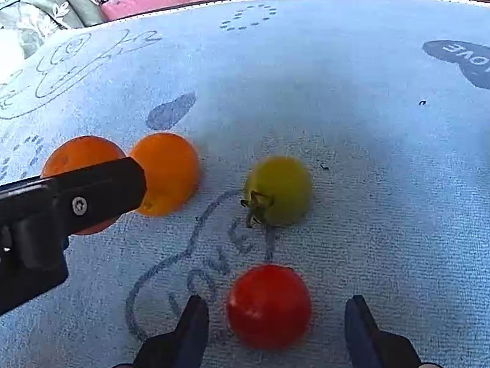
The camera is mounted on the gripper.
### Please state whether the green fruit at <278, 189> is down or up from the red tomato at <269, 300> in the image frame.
up

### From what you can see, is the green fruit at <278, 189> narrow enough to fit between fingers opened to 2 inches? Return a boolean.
true

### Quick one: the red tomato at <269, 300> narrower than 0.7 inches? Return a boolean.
false

